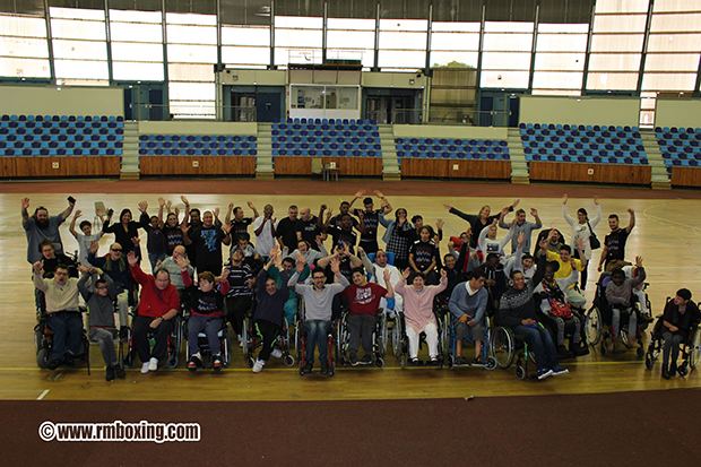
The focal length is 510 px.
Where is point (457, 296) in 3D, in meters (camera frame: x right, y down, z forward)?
(1.45, 0.86, 6.93)

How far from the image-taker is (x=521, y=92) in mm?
34281

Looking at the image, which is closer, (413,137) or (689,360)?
(689,360)

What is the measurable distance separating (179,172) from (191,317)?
75.9ft

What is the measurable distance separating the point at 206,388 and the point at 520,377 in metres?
3.90

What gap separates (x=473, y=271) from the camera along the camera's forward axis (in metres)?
6.93

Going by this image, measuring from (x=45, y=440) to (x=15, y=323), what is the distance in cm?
380

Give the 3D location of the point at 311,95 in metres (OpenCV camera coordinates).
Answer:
(-2.45, -8.68, 32.16)

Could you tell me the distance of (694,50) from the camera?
105 feet

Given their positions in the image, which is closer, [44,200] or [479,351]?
[479,351]

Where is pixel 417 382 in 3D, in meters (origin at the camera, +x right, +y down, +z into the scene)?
(0.84, 1.86, 6.38)

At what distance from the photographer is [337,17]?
110 feet

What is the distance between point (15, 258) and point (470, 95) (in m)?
29.4

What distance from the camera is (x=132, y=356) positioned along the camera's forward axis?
6.62 metres

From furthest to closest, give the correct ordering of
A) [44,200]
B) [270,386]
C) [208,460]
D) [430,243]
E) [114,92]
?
[114,92], [44,200], [430,243], [270,386], [208,460]

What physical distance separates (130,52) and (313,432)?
33362mm

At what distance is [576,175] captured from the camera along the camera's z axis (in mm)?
29250

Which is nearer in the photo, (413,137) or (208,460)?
(208,460)

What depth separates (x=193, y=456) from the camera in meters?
4.79

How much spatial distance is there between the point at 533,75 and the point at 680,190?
11.7m

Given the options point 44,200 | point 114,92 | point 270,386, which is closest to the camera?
point 270,386

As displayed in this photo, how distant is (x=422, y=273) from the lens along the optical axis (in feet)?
25.2

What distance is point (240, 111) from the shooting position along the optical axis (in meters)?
31.2
